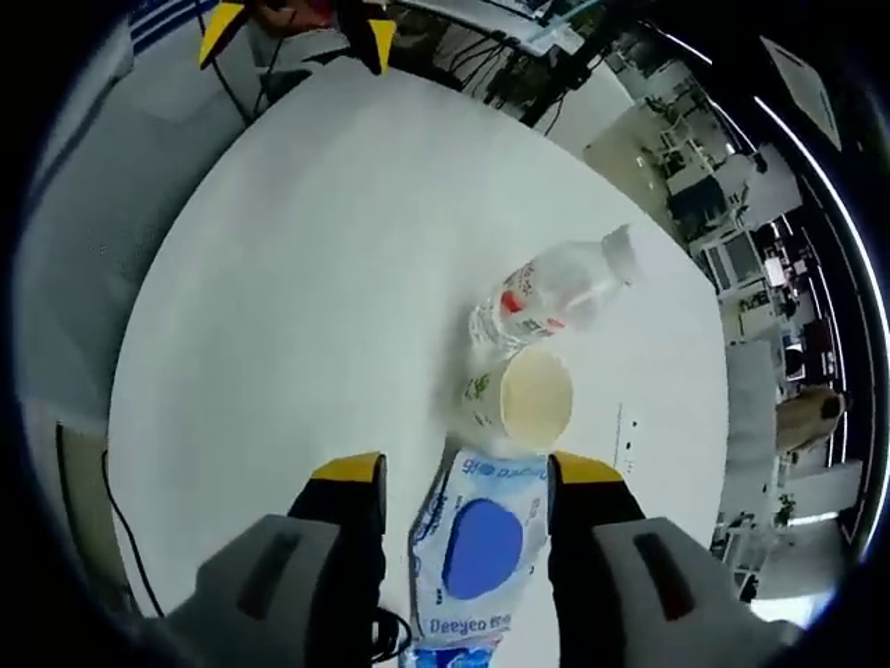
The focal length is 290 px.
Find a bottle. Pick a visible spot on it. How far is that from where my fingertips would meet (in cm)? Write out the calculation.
Where the fingertips would meet: pixel (485, 444), depth: about 12.8 cm
Bottle: pixel (563, 288), depth: about 16.9 cm
Ahead = object depth - fingertip depth = 16.9 - 12.8 = 4.1 cm
Right of the fingertips: about 5.1 cm
Down from the fingertips: about -7.7 cm
Straight-line distance = sqrt(ahead^2 + right^2 + down^2) = sqrt(4.1^2 + 5.1^2 + (-7.7)^2) = 10.1 cm
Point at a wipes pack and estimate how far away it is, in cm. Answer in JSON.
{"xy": [480, 535], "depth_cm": 21.1}
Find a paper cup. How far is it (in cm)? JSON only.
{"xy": [515, 404], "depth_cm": 18.7}
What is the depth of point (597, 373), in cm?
33.6
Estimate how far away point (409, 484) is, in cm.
21.5
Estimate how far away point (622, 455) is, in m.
0.32
